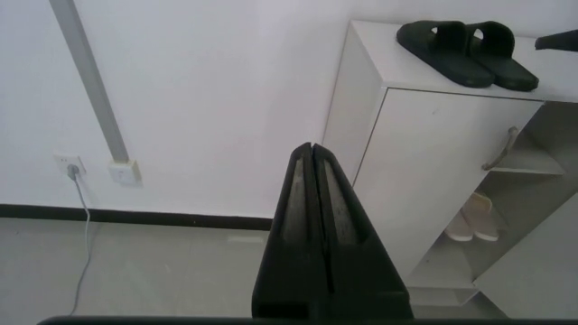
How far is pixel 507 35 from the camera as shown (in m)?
0.47

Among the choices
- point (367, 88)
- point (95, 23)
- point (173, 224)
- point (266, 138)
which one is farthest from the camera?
point (173, 224)

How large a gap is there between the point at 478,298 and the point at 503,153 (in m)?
0.77

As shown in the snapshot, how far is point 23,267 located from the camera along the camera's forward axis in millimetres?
877

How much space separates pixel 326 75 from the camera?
681mm

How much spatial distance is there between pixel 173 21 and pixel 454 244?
3.303 feet

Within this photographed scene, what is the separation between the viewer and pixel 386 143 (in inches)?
18.40

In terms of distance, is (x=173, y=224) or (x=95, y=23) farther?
(x=173, y=224)

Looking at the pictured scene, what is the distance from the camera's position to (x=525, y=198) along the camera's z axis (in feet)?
2.33

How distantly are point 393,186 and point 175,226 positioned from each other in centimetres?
76.8

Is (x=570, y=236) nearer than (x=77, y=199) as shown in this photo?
Yes

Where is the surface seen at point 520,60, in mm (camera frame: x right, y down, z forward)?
(424, -192, 524)

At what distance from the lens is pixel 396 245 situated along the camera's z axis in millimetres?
683

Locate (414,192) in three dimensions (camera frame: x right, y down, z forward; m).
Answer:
(0.241, 0.050, 0.553)

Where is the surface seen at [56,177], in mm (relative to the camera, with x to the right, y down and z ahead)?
(-687, 32, 864)

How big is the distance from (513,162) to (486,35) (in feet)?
1.03

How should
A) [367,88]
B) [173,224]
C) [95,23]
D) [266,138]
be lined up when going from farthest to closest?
[173,224] > [266,138] > [95,23] > [367,88]

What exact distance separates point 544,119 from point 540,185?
15.5 centimetres

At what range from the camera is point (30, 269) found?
0.88 m

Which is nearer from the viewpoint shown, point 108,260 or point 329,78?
point 329,78

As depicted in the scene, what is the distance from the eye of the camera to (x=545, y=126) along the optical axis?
673 mm

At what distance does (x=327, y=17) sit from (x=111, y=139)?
61.5 centimetres

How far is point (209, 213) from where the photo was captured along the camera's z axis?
99.2 centimetres
